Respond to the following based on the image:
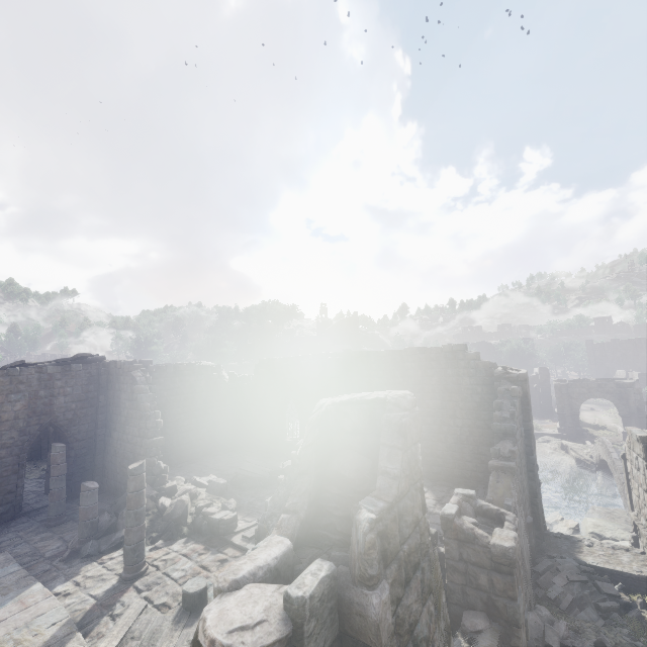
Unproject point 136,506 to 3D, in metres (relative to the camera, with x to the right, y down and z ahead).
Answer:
(-5.91, 5.81, 10.24)

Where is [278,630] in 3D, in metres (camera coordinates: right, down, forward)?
(-0.28, 1.91, 2.01)

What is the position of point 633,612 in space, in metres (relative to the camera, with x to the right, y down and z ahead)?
(9.89, 9.21, 10.33)

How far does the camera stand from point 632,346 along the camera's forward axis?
7238 cm

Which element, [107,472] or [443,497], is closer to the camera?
[443,497]

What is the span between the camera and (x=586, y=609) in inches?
406

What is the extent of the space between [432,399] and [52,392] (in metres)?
19.8

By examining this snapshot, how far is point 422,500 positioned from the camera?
3.31 meters

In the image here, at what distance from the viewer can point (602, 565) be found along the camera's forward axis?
12273mm

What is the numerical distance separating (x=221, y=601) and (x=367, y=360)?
1778cm

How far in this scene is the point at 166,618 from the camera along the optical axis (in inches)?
303

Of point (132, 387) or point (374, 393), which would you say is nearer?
point (374, 393)

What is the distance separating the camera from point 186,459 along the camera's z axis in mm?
22172

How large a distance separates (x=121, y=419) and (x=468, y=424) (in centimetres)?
1783

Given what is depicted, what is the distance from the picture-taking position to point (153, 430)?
15.6 meters

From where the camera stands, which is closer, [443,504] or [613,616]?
[613,616]

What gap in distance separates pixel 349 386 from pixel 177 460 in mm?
12594

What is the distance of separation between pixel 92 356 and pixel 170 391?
198 inches

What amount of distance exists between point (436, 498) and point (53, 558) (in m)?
14.9

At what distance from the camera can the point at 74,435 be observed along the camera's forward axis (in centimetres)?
1717

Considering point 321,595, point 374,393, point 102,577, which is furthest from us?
point 102,577

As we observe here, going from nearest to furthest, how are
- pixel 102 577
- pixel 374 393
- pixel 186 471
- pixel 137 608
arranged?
pixel 374 393
pixel 137 608
pixel 102 577
pixel 186 471

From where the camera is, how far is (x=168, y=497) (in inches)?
561
